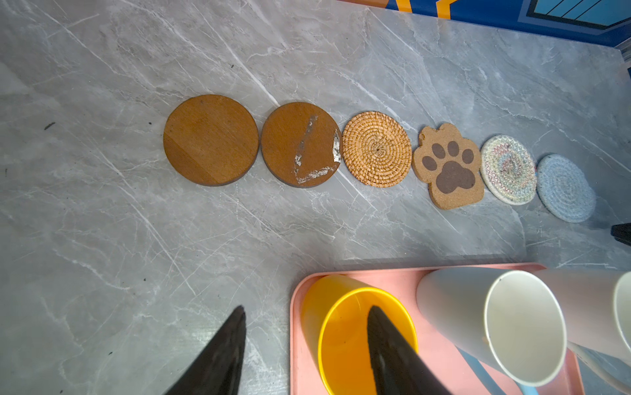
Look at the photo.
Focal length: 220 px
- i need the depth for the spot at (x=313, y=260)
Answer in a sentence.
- The spot at (x=313, y=260) lies at roughly 27.2 centimeters from the camera.
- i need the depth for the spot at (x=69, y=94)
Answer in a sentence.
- The spot at (x=69, y=94) lies at roughly 26.1 centimeters from the camera.
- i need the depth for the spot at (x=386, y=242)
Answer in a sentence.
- The spot at (x=386, y=242) lies at roughly 29.3 centimeters from the camera.
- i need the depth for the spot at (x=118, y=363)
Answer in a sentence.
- The spot at (x=118, y=363) lies at roughly 21.9 centimeters from the camera.
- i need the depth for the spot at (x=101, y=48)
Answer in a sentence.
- The spot at (x=101, y=48) lies at roughly 27.9 centimeters from the camera.
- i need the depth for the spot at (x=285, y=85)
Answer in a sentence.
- The spot at (x=285, y=85) lies at roughly 31.4 centimeters from the camera.
